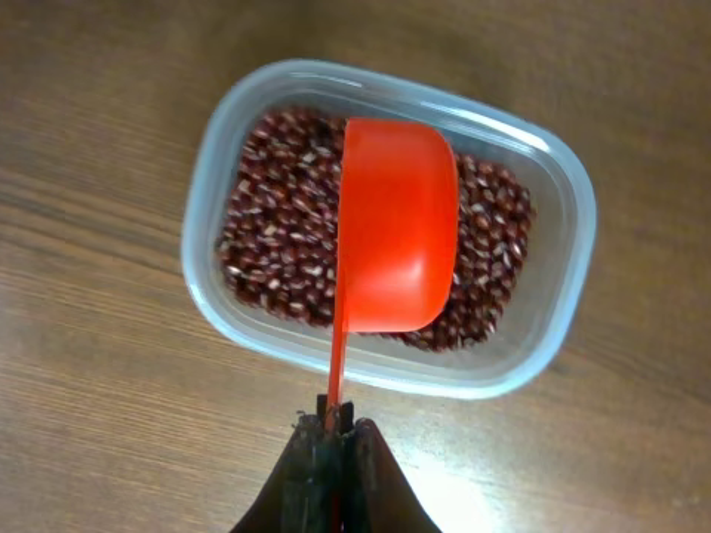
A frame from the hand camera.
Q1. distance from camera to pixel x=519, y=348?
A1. That's 20.7 centimeters.

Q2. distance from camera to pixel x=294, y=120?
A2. That's 19.7 centimeters.

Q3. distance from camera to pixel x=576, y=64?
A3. That's 26.7 centimeters.

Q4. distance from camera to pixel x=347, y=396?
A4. That's 27.0 centimeters.

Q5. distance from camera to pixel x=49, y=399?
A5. That's 25.3 centimeters.

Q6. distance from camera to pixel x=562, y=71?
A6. That's 26.6 centimeters.

